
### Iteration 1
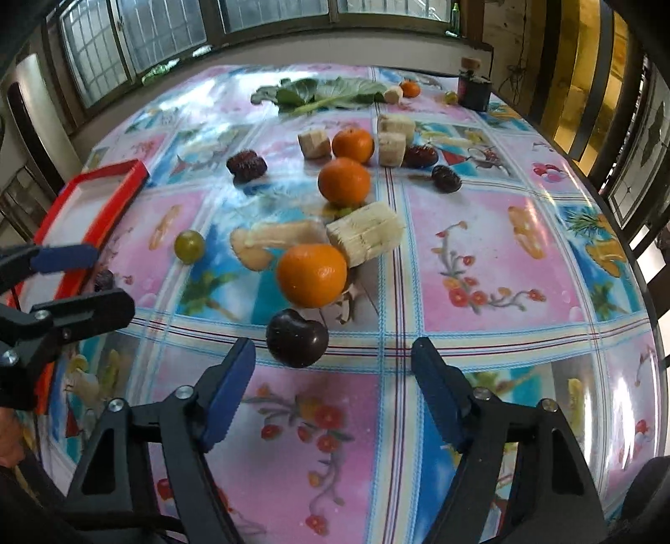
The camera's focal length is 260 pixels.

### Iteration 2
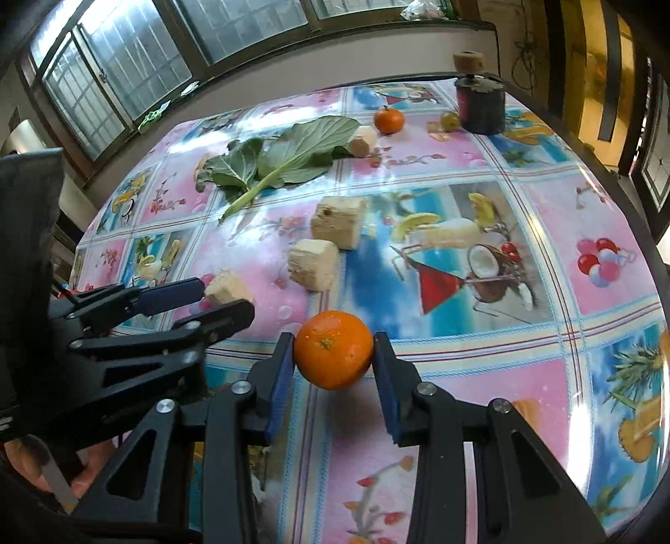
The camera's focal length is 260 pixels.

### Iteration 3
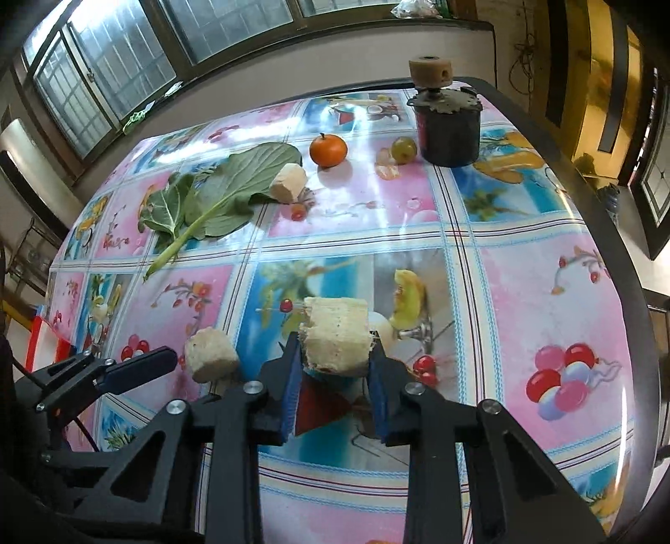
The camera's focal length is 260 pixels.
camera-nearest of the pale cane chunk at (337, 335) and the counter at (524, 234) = pale cane chunk
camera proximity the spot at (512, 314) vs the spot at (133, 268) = spot at (512, 314)
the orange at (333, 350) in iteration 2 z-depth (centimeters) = 9.7
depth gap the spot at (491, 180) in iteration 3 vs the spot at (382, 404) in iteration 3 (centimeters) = 8.7
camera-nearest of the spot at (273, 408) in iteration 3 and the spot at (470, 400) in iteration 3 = spot at (273, 408) in iteration 3
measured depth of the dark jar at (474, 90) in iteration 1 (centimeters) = 26.5
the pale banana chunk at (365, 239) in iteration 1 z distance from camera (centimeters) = 13.0
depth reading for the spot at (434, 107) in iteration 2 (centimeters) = 25.2
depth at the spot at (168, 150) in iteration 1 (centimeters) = 26.4
